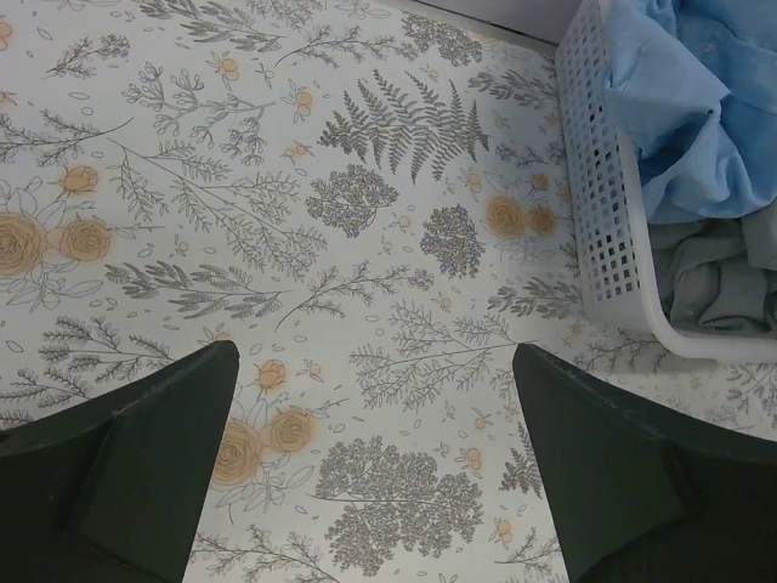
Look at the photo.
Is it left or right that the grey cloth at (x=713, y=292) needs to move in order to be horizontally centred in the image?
left
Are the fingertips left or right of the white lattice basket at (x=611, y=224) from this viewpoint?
left
